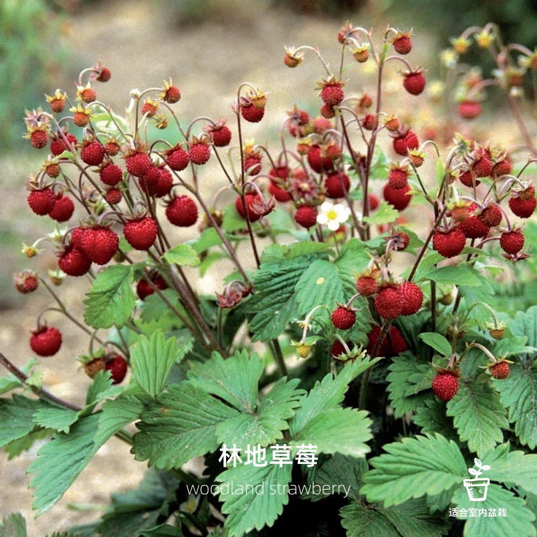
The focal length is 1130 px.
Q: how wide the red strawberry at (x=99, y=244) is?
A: 1.5 centimetres
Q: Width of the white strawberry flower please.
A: 1.4 centimetres
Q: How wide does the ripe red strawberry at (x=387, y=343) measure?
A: 1.7 centimetres
